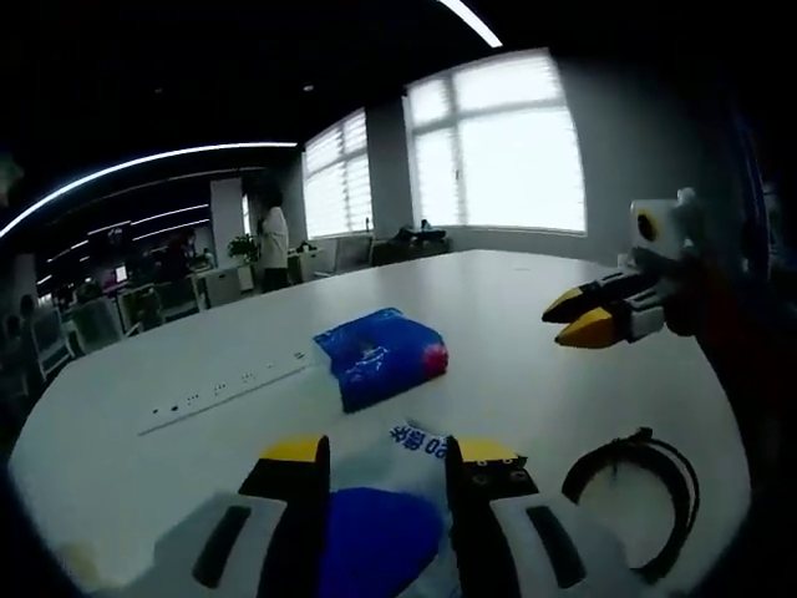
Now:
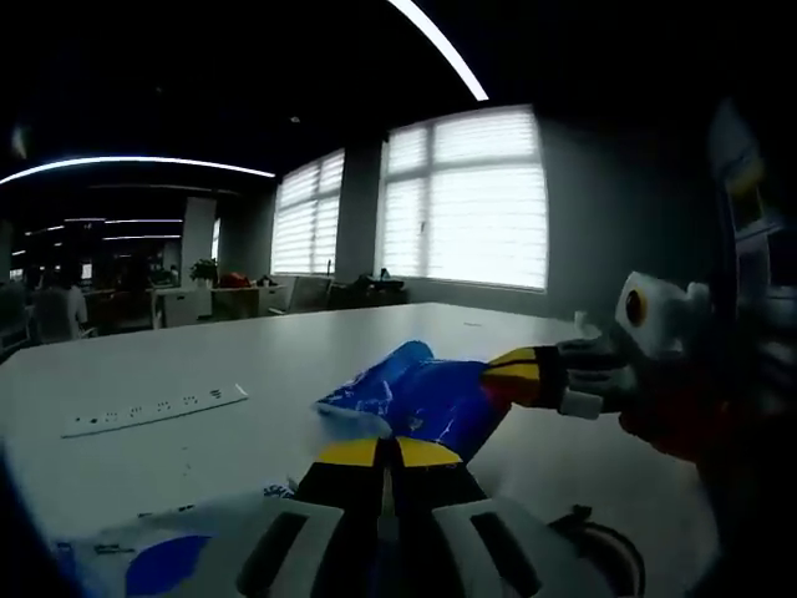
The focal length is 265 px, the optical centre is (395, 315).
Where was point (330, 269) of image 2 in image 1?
[369, 226]
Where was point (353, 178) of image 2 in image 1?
[377, 136]
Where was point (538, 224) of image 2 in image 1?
[572, 166]
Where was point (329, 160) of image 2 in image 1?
[350, 120]
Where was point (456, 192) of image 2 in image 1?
[485, 139]
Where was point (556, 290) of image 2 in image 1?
[596, 231]
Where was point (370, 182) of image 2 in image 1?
[396, 137]
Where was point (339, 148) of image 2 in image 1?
[358, 108]
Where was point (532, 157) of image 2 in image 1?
[556, 100]
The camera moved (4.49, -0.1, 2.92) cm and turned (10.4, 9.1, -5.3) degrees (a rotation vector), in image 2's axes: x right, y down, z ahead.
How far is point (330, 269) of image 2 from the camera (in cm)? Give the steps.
Same point in image 1: (369, 226)
Lens distortion: small
With the camera's turn undone = (369, 226) rotated by (-10.4, -9.1, 5.3) degrees = (334, 272)
Shift in x = 334 - 330 = 4 px, too small to triangulate
Estimated depth ~ 313.6 cm
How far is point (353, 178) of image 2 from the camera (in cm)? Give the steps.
Same point in image 1: (377, 136)
Lens distortion: too large to triangulate
Estimated depth ~ 282.1 cm
